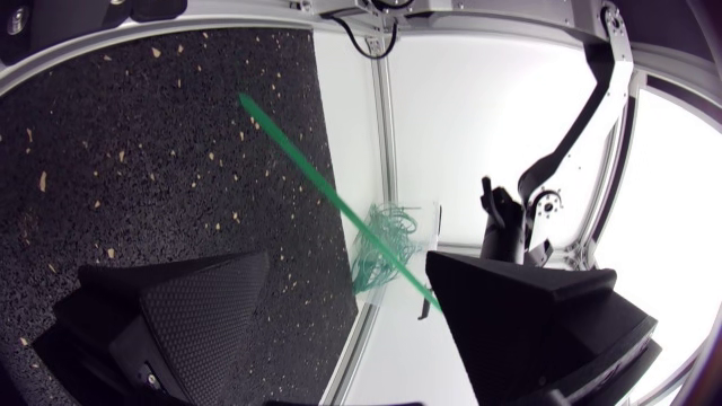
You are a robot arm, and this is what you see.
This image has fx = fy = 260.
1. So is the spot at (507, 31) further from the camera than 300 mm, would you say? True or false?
True
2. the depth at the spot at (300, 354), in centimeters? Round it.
Maybe 32 cm.
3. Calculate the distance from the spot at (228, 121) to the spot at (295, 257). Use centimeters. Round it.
approx 18 cm
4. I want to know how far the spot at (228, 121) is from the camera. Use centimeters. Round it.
That's 19 cm.
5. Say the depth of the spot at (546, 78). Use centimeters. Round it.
That's 50 cm.
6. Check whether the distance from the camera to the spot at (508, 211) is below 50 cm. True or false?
True
